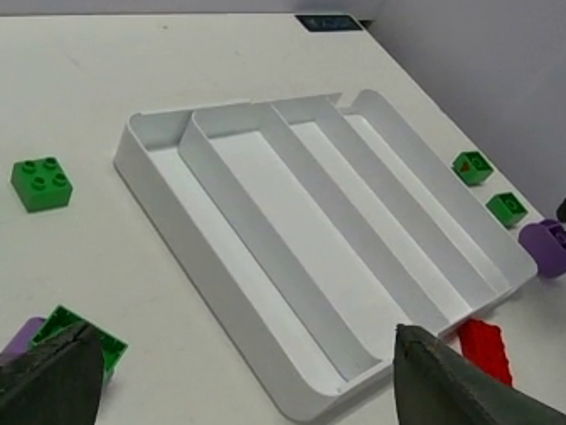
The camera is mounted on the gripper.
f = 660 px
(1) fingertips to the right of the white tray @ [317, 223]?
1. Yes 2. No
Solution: 2
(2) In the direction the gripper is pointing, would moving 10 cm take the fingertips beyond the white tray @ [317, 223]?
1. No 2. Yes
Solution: 1
